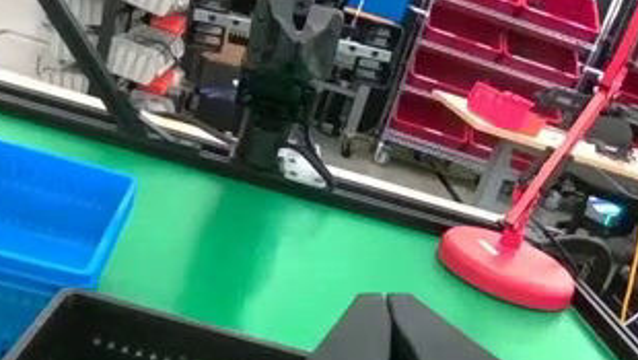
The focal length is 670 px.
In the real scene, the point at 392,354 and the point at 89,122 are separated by 70.7 centimetres, point to point.
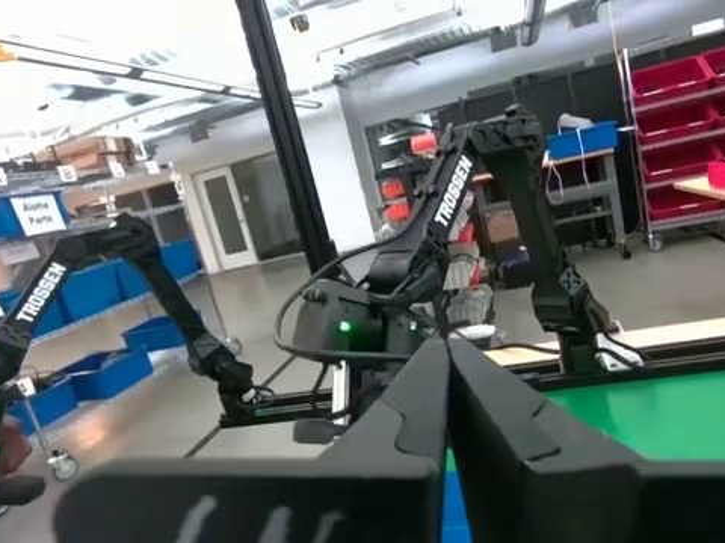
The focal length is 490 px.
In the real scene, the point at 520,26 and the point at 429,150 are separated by 218.0 centimetres, point to point.
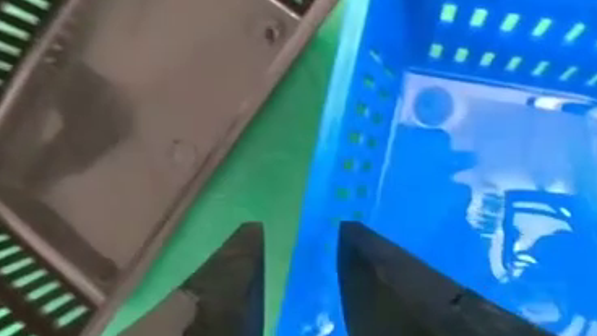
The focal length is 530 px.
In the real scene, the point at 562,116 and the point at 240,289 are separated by 12.8 centimetres, point to point.
